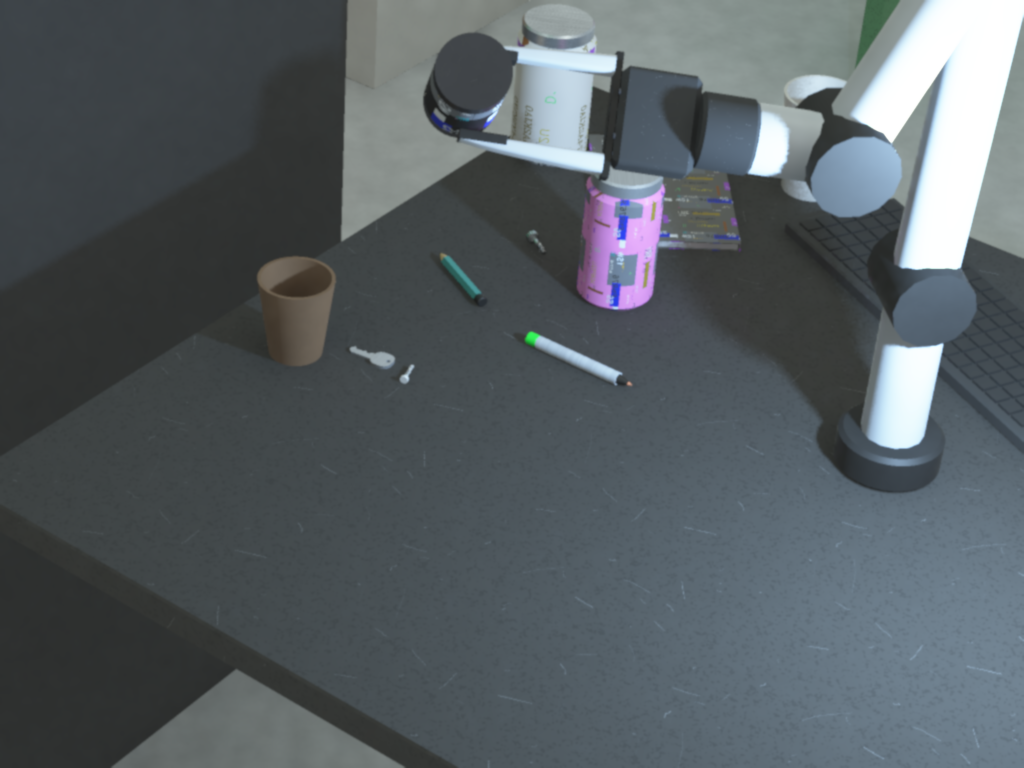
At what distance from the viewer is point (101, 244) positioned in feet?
8.270

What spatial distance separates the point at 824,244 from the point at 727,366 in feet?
0.716

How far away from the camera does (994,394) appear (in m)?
2.090

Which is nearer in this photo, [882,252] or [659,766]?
[659,766]

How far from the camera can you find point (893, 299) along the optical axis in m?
1.888

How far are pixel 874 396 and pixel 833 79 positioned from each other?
0.502 metres

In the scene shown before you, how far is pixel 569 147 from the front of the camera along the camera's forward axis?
2.382m

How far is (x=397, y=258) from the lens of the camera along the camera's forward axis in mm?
2238

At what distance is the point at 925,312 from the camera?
6.201ft

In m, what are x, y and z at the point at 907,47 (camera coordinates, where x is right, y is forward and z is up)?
(0.291, 1.731, 0.247)

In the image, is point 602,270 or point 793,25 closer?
point 602,270

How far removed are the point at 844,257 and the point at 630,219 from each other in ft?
0.828

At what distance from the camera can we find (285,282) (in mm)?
2092

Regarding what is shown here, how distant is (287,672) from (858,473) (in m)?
0.531

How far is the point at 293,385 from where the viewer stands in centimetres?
206.1

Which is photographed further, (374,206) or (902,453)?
(374,206)

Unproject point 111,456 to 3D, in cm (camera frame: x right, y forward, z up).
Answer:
(-33.4, 196.3, -6.0)
